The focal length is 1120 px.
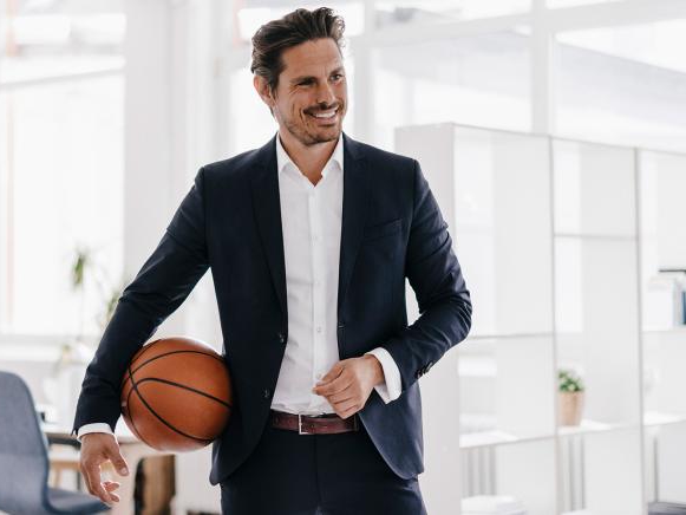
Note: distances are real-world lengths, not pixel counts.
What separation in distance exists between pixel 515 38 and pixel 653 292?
1.42 metres

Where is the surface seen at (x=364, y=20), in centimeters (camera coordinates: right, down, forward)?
(10, -114, 543)

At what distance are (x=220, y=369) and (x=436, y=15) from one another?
3.54m

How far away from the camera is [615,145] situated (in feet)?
12.8

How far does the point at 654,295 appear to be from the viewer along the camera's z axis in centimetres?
420

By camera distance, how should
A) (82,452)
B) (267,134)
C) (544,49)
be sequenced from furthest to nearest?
(267,134) > (544,49) > (82,452)

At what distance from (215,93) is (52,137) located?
133cm

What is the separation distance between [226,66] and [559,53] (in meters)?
1.84

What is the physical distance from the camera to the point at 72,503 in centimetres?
415

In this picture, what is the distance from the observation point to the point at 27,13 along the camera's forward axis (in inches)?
265

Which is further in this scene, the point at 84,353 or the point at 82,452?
the point at 84,353

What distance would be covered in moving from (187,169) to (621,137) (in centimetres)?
221

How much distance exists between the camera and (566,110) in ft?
16.1

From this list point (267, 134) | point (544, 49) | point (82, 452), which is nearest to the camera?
point (82, 452)

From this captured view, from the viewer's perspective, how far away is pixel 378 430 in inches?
75.8

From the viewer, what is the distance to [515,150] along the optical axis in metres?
3.66

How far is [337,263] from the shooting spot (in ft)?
6.44

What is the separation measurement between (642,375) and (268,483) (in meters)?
2.32

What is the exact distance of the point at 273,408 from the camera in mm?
1958

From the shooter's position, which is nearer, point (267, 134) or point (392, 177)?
point (392, 177)

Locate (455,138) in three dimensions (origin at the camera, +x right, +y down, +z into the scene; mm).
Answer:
(335, -354, 3364)

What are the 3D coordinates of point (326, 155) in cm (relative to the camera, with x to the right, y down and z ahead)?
(-3, -18, 203)

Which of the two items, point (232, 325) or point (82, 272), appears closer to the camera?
point (232, 325)
